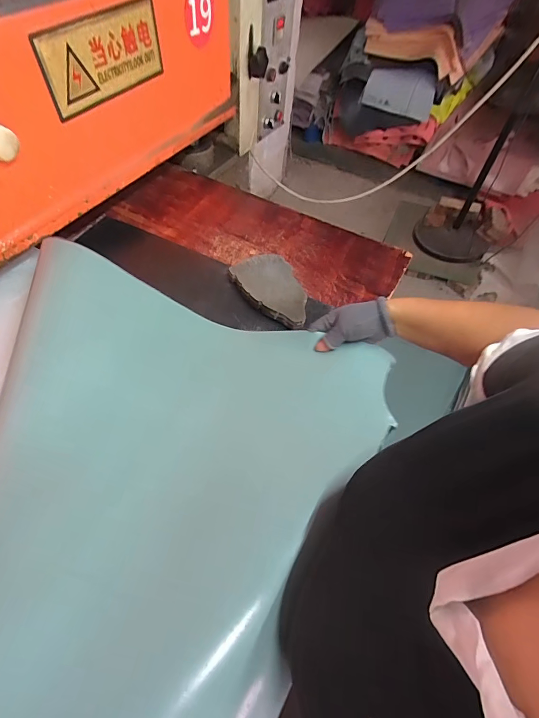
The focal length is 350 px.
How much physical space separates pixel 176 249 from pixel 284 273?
0.243 metres

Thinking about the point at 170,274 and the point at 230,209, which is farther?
the point at 230,209

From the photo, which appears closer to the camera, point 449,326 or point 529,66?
point 449,326

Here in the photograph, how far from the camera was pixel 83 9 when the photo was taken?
24.50 inches

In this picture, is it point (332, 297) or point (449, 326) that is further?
point (332, 297)

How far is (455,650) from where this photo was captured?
158 millimetres

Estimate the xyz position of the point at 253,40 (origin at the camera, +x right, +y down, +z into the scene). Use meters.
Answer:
(-0.048, -0.776, 0.971)

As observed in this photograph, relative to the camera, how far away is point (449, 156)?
7.230 feet

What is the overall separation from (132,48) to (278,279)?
50.0cm

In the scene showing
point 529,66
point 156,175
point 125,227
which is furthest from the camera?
point 529,66

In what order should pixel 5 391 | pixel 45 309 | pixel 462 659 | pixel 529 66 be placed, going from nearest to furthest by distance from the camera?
pixel 462 659, pixel 5 391, pixel 45 309, pixel 529 66

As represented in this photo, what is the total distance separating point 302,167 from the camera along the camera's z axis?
248.9 cm

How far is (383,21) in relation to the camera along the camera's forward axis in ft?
7.179

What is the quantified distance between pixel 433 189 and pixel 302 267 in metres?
1.980

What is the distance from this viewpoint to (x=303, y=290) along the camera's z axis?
709 mm

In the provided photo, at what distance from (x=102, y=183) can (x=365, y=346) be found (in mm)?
627

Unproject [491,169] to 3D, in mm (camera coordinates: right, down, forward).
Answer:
(1142, -951, 2055)

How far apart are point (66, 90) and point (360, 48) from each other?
232.6 cm

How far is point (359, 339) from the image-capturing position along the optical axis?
514 mm

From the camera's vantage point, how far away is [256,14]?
3.063ft

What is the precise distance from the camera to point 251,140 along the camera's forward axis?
1.136m

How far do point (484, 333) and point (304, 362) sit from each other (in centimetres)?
22.4

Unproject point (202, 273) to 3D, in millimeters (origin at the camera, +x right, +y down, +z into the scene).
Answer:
(-149, -174, 764)
